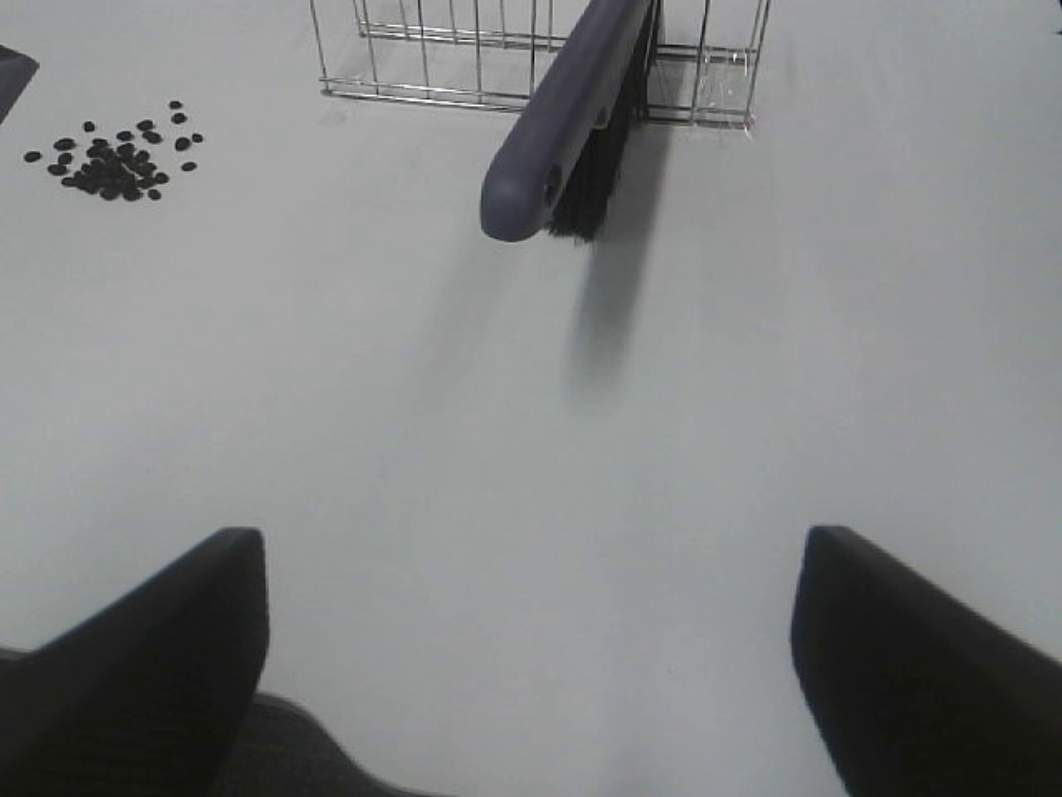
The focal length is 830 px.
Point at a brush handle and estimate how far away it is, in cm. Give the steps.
Pixel: (533, 165)
Endpoints: (533, 97), (590, 130)
Apparent span = √((590 - 533)² + (130 - 97)²) = 66 px
Real span ≈ 2.9 cm
Distance from the camera = focal length · real span / apparent span = 830 · 2.9 / 66 = 36.5 cm
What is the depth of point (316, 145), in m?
0.555
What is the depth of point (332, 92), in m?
0.591
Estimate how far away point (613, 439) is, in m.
0.410
